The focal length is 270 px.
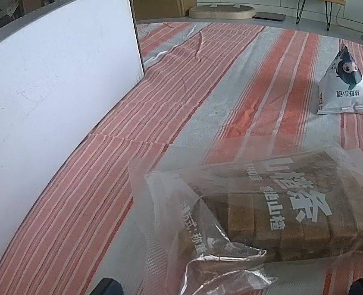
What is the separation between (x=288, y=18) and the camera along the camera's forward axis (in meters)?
2.180

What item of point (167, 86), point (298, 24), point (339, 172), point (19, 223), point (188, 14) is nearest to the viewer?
point (339, 172)

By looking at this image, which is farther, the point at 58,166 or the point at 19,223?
the point at 58,166

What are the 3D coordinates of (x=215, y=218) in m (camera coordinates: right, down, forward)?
(0.014, 0.029, 0.106)

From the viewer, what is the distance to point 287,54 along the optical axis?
0.890ft

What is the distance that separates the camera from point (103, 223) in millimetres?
140

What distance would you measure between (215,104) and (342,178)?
4.60 inches

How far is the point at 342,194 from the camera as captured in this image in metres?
0.103

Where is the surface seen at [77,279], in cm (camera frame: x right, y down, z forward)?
(-5.7, 6.3, 11.7)

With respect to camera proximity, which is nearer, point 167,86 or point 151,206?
point 151,206

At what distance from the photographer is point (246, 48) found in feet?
0.959

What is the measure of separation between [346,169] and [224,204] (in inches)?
3.01

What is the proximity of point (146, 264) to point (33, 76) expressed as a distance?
0.417 ft

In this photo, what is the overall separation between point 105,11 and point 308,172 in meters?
0.182

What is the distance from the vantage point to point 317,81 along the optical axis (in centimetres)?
22.2

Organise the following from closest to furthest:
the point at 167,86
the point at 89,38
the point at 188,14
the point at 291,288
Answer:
the point at 291,288, the point at 89,38, the point at 167,86, the point at 188,14

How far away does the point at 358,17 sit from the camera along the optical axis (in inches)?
73.19

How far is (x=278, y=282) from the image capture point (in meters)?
0.099

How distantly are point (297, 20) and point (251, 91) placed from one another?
2410 mm

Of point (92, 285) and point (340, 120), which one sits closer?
point (92, 285)

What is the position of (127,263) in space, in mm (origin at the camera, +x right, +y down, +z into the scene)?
(-28, 55, 119)

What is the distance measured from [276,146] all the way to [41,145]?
153 mm

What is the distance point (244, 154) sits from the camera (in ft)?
0.526
